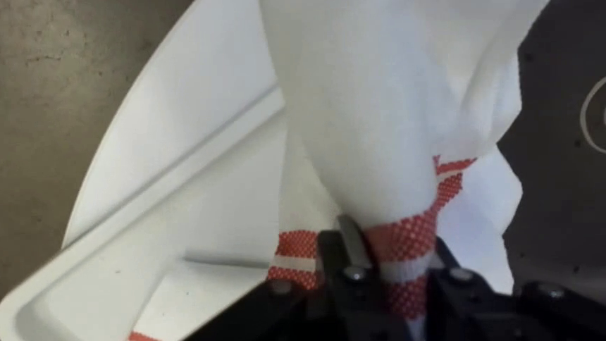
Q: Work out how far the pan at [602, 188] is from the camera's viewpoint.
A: about 0.374 meters
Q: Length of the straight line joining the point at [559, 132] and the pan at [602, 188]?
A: about 0.059 meters
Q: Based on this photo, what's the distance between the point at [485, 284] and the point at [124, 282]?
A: about 0.293 meters
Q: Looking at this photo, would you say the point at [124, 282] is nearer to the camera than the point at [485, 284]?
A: nope
